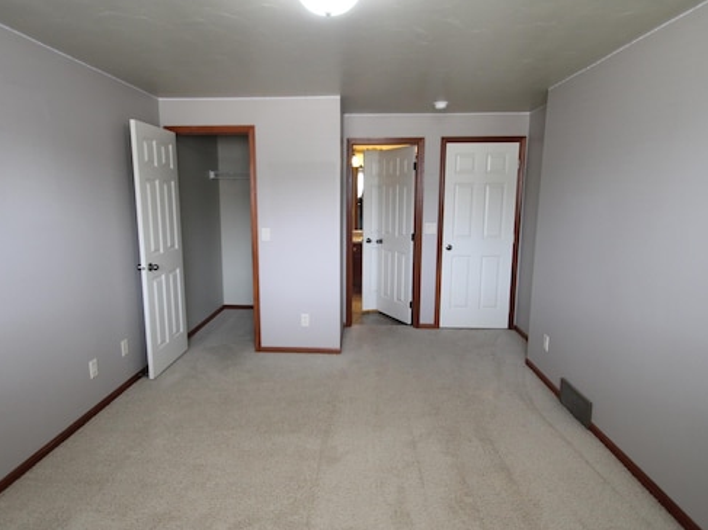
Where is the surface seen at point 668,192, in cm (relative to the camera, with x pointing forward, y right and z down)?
(199, 145, -33)

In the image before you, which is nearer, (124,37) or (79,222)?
(124,37)

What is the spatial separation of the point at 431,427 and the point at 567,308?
1255 millimetres

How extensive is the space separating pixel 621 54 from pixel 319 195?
2.27 meters

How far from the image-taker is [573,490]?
2073 mm

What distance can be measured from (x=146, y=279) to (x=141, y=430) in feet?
3.55

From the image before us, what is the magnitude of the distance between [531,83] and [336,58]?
5.01 feet

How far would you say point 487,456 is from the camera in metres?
2.34

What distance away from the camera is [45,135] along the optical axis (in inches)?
89.7

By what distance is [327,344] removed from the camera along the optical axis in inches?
153

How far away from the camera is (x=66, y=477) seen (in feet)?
6.87

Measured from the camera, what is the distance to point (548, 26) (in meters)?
2.04

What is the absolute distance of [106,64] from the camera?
2.60m

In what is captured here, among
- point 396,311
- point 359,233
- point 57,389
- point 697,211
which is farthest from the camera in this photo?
point 359,233

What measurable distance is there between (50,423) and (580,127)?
368 centimetres

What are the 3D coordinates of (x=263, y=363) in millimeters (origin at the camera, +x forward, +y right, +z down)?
(3633, -792, 866)

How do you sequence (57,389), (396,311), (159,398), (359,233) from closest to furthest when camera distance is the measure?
1. (57,389)
2. (159,398)
3. (396,311)
4. (359,233)

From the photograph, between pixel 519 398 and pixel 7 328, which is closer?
pixel 7 328

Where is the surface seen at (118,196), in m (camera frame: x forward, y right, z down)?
(2.97, -1.69, -0.49)

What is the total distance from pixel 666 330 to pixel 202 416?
2659 mm

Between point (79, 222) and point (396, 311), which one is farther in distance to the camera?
point (396, 311)

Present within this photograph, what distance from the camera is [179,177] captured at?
13.5 feet

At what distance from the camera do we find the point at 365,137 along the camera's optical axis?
4.41m
